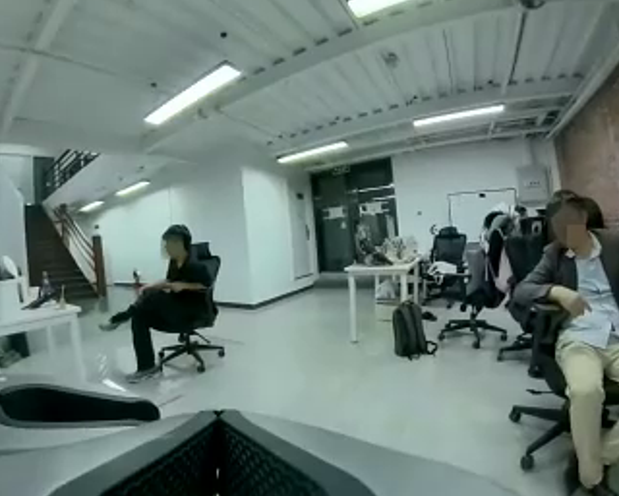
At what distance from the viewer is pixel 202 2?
173.2 centimetres

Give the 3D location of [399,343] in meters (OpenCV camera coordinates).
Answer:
(0.797, 0.802, 2.508)

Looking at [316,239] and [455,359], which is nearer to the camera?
[455,359]

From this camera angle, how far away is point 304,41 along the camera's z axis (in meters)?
2.477

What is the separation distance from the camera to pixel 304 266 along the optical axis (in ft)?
19.253

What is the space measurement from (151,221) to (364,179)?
4.225 meters

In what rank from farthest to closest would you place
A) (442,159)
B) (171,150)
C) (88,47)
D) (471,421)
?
(442,159) → (171,150) → (88,47) → (471,421)

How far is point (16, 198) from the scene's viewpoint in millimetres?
3527

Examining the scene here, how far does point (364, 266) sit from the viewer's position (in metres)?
2.891

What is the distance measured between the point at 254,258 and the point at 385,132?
2960 millimetres

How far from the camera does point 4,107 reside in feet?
6.216

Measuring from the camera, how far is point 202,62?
2.466 metres

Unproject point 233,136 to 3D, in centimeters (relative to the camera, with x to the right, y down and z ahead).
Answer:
(-115.2, -180.8, 447.9)

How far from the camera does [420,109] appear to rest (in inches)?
160.19

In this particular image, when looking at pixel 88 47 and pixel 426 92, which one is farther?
pixel 426 92

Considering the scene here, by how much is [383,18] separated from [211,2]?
4.614ft

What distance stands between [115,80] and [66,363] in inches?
116.52

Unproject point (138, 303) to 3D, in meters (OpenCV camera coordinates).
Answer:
(-1.308, 0.424, 1.974)

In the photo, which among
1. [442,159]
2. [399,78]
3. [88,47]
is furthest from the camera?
[442,159]

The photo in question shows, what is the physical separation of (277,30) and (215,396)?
9.758 ft

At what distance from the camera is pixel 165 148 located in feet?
13.910

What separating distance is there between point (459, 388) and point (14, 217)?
6622 millimetres
